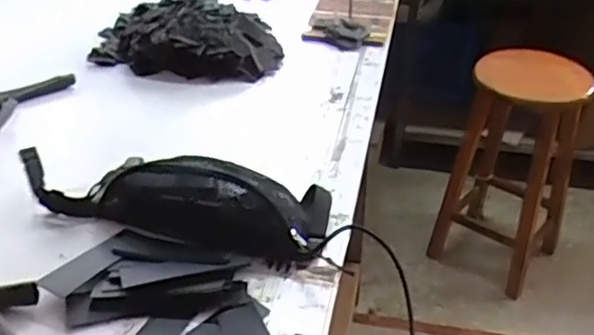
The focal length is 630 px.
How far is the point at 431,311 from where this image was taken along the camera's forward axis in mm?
1764

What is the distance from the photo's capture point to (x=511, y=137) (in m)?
2.191

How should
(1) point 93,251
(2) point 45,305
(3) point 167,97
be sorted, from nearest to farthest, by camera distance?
(2) point 45,305, (1) point 93,251, (3) point 167,97

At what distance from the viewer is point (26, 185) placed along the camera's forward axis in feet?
2.943

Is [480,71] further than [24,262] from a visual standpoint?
Yes

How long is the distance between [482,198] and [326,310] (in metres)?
1.404

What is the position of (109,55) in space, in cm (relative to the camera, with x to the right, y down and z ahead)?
(-37.5, -22.4, 126.2)

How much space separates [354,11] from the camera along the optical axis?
4.793ft

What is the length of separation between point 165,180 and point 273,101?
40.3cm

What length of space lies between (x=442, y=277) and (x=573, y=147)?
632mm

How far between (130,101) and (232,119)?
0.197 metres

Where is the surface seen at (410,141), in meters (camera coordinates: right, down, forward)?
(0.419, -0.096, 2.321)

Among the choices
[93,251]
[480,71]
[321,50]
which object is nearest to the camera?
[93,251]

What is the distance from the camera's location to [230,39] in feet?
3.899

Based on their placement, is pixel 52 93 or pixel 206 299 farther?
pixel 52 93

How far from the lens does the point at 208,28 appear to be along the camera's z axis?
47.51 inches

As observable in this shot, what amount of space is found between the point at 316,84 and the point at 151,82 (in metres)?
0.309

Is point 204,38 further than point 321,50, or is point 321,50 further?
point 321,50

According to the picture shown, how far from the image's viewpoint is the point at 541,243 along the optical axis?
1967 millimetres

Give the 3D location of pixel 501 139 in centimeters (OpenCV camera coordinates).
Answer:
(70.8, -9.6, 218.3)

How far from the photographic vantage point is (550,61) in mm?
1657

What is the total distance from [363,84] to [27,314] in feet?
2.371

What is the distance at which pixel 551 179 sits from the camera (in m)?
1.963
